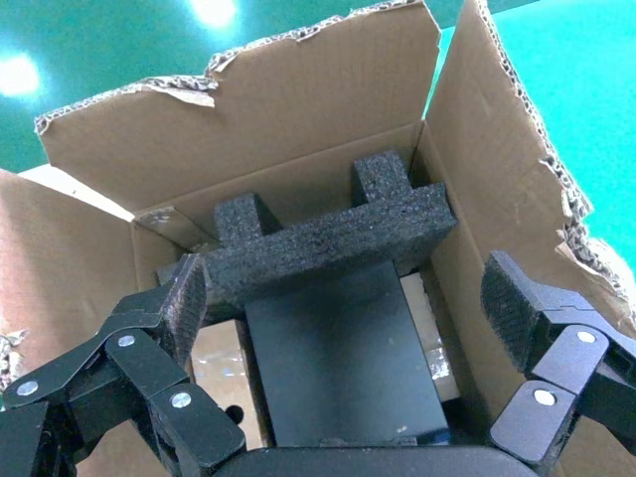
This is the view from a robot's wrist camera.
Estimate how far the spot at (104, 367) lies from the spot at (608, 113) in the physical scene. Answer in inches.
17.2 in

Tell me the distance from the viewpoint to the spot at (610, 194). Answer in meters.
0.367 m

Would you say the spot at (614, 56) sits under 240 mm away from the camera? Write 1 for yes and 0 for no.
0

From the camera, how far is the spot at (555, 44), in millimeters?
397 mm

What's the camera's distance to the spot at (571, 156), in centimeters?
37.6 cm

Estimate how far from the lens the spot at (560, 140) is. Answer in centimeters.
37.9 cm

